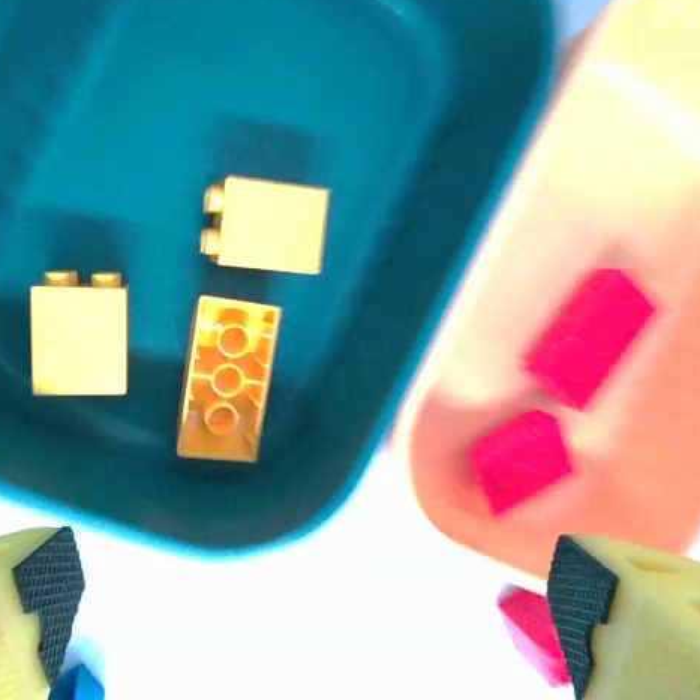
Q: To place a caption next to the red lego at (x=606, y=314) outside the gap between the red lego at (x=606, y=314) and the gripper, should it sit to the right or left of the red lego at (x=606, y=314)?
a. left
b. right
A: b
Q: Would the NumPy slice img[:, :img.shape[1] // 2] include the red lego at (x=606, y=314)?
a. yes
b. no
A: b
